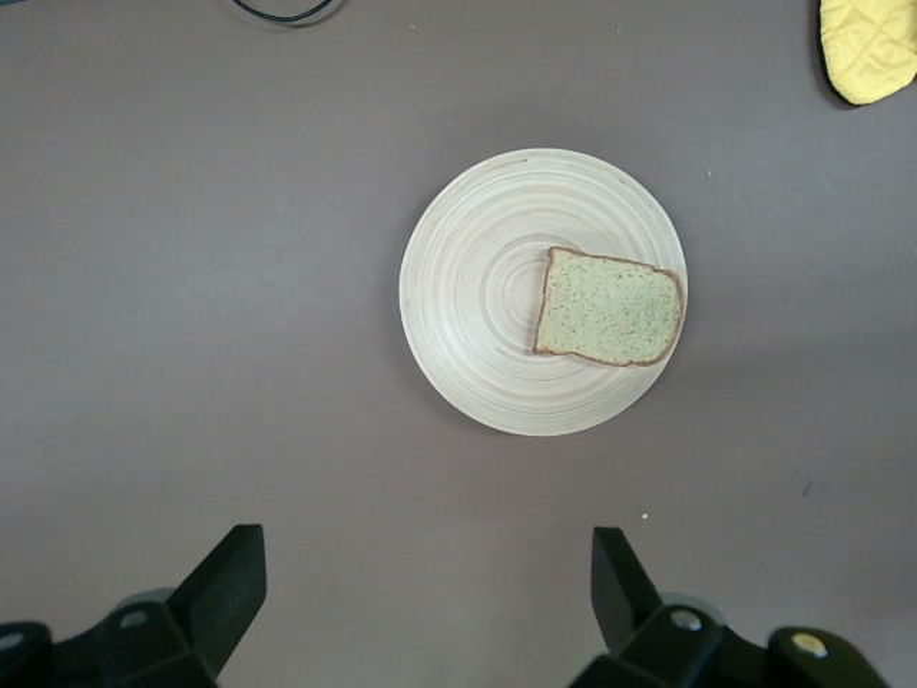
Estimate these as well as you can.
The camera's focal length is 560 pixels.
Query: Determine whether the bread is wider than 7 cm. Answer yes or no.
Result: Yes
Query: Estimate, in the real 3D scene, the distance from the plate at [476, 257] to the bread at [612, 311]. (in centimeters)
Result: 15.7
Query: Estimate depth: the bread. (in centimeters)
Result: 58.4
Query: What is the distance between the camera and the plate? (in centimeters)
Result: 60.9
